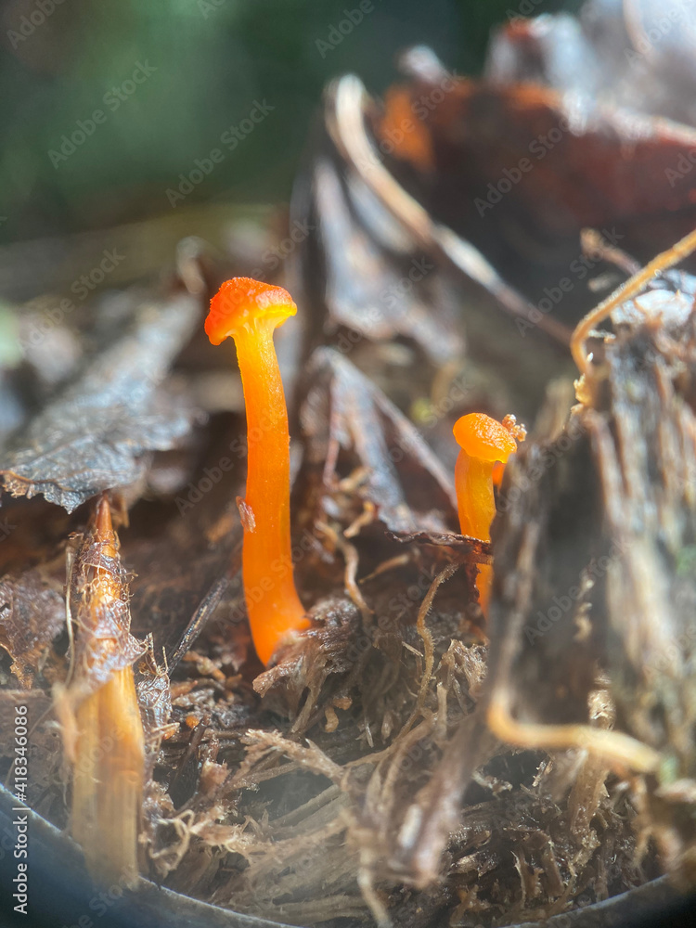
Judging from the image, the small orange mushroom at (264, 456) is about 24 millimetres long.
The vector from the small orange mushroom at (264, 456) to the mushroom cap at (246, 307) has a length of 10 millimetres.
